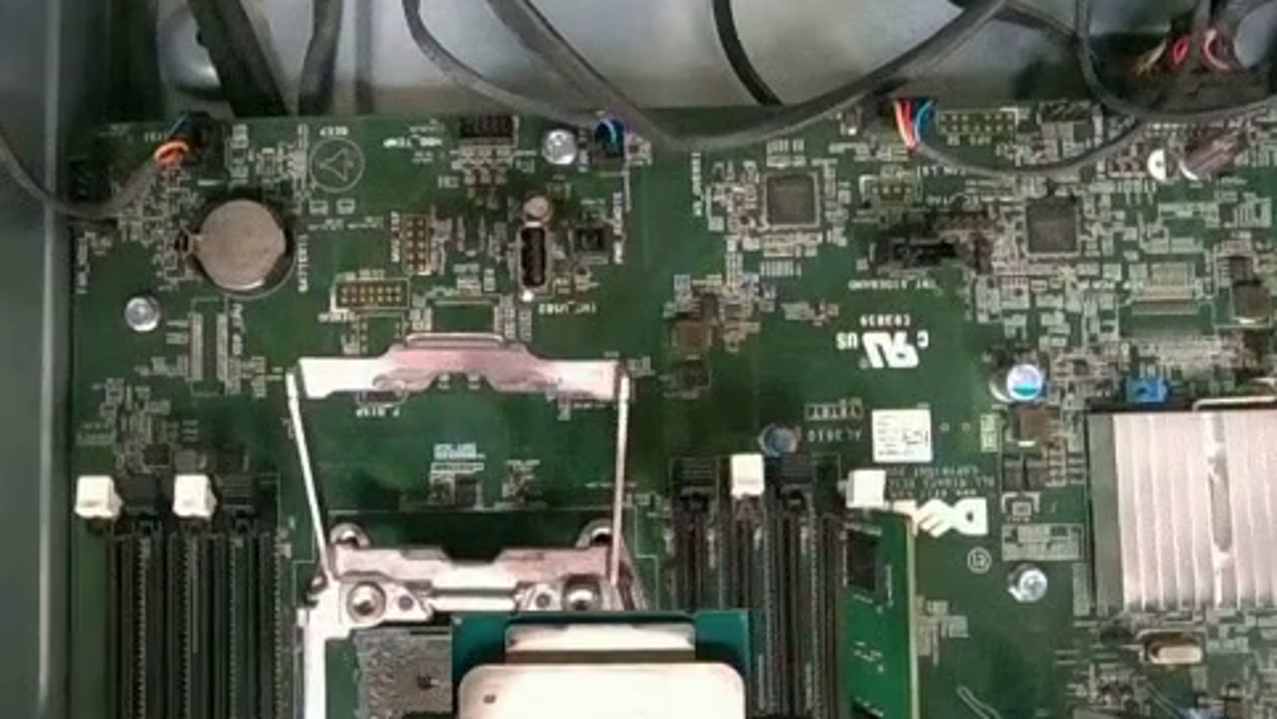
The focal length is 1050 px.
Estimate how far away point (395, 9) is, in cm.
25.5
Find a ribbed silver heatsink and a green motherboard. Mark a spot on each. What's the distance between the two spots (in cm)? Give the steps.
Ribbed silver heatsink: pixel (1209, 495), depth: about 21.9 cm
Green motherboard: pixel (826, 310), depth: about 23.3 cm
Offset across the image: about 8.7 cm
Depth offset = 23.3 - 21.9 = 1.4 cm
Total distance = sqrt(offset across the image^2 + depth offset^2) = sqrt(8.7^2 + 1.4^2) = 8.8 cm
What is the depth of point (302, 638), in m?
0.23
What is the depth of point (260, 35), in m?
0.26
